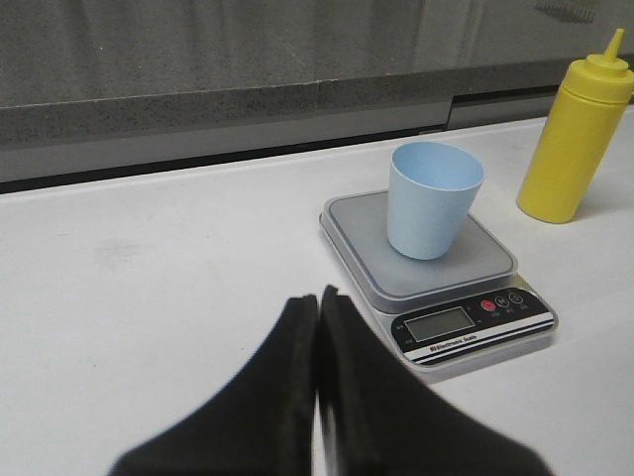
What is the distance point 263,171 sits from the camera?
592 millimetres

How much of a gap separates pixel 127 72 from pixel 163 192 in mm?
145

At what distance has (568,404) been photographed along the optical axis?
35.9 cm

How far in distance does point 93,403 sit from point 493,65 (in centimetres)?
61.7

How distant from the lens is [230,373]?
361mm

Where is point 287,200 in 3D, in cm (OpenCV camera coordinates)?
(-3.4, -1.7, 54.5)

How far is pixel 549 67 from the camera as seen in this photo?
0.71m

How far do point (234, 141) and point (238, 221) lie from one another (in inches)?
5.15

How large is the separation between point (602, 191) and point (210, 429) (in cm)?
65.2

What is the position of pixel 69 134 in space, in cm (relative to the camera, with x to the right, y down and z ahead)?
(-25.4, -8.4, 50.2)

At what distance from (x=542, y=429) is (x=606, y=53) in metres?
0.33

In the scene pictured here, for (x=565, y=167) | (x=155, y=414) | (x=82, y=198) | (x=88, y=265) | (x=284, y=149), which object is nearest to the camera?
(x=155, y=414)

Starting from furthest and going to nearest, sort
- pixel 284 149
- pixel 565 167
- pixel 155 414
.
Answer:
1. pixel 284 149
2. pixel 565 167
3. pixel 155 414

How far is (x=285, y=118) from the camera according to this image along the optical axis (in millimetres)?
599

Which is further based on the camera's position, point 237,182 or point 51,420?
point 237,182

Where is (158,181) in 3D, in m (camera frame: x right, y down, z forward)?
(-0.182, -0.039, 0.558)

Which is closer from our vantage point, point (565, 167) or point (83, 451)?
point (83, 451)

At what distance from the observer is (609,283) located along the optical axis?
0.47 meters

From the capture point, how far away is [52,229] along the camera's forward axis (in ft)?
1.57

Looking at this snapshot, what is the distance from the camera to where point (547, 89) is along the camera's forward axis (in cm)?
76.5

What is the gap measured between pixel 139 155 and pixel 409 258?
33.2 cm

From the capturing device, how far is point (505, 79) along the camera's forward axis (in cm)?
69.1

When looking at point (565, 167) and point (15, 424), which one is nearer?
point (15, 424)
